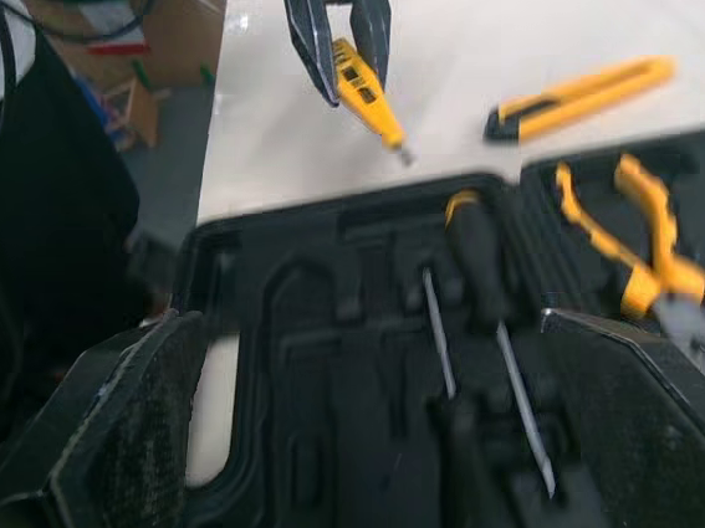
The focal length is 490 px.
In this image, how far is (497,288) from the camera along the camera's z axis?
232mm

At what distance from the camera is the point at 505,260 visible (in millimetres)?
244

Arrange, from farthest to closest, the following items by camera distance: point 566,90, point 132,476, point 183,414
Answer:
1. point 566,90
2. point 183,414
3. point 132,476

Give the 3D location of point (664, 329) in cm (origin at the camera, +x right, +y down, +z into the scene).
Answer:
(13.0, 2.8, 20.5)

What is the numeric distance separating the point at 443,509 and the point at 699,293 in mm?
142

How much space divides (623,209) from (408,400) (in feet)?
0.492

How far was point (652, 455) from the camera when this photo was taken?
0.067m

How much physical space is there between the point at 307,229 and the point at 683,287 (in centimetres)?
18.7

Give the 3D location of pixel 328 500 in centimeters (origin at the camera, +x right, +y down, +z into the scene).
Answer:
(-1.0, 9.5, 19.4)

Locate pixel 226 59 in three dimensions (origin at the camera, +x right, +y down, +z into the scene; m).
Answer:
(-0.128, -0.208, 0.497)

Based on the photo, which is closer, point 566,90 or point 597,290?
point 597,290

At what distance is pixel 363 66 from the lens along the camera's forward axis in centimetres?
26.3

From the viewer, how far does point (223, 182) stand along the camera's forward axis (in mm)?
366

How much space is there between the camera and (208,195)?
14.14 inches

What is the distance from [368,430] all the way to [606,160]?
0.641 feet

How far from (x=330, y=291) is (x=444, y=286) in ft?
0.199

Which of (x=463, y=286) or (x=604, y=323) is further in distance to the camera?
(x=463, y=286)

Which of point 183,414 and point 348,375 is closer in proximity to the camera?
point 183,414

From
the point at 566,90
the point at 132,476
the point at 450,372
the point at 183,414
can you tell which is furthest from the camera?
the point at 566,90

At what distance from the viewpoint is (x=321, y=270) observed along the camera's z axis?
10.59 inches

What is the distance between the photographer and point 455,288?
242mm

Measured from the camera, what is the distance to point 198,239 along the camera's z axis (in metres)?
0.291

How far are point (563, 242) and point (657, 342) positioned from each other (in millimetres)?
180
